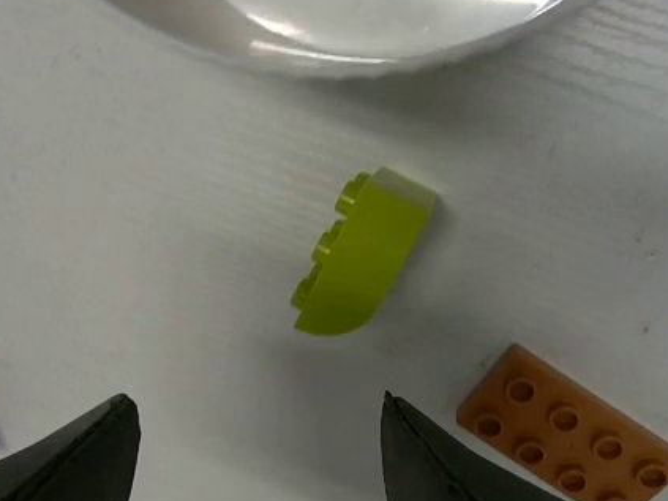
**Between the orange plate at (572, 432) and the image centre, which has the larger pixel x-coordinate, the centre or the object?**
the object

**If someone looks at this photo as it is, which side, left or right, should they search for the orange plate at (572, 432)?**
right

